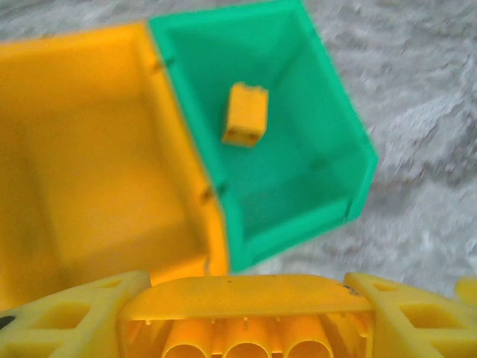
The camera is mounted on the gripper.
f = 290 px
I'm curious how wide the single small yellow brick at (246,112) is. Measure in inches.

1.3 inches.

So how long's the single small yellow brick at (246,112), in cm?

5.2 centimetres.

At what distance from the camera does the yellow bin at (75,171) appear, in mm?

229 millimetres.

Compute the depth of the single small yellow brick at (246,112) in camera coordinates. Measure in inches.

9.5 inches.

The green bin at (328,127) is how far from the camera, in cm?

23.4 centimetres.

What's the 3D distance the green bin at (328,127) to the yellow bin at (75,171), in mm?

204 millimetres.

